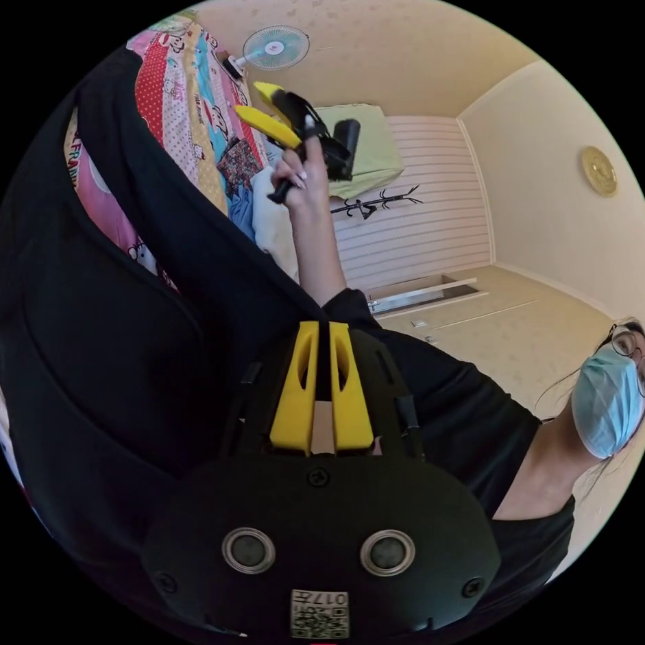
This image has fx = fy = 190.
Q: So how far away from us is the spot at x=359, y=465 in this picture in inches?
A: 2 inches
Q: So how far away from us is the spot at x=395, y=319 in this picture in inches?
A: 53 inches
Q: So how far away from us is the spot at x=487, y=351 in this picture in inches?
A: 30 inches
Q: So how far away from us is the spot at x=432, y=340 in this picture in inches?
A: 40 inches
